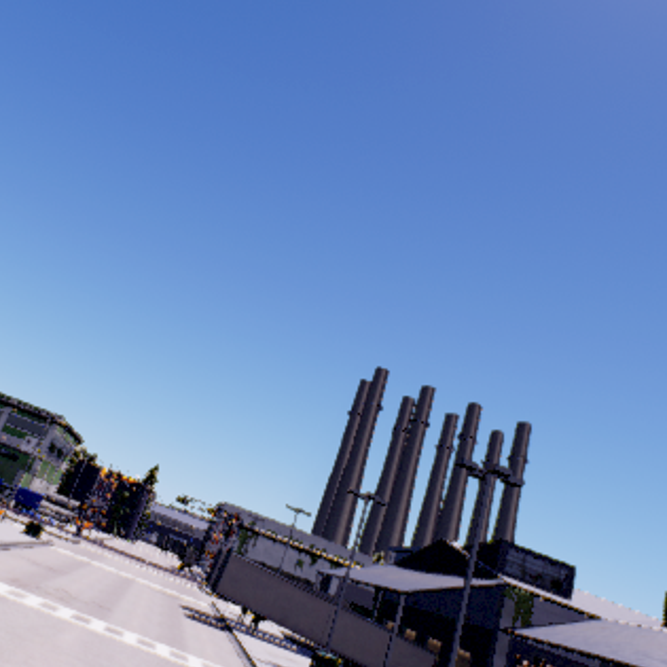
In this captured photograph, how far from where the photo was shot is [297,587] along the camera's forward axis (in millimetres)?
47752

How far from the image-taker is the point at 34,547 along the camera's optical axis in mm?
50664

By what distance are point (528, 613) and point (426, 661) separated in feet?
31.6

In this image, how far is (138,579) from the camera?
59.0 meters

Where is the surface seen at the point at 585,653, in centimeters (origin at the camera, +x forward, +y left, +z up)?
(3382, -1101, -1417)

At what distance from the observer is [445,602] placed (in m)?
50.5

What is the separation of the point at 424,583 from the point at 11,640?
3008 centimetres

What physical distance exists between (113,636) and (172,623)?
39.0 feet

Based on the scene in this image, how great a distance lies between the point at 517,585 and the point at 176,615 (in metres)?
20.5

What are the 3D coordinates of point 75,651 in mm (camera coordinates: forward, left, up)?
(21505, 8247, -9828)

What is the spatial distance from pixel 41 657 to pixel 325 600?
3112cm

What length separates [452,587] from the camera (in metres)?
41.9

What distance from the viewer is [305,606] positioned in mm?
47558

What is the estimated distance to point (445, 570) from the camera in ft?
171

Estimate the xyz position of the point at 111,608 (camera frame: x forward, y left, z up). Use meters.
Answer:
(34.16, 11.31, -13.51)

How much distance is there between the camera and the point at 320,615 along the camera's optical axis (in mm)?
47666

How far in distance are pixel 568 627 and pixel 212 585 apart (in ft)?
73.5

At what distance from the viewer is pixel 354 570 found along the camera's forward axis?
60.4 metres
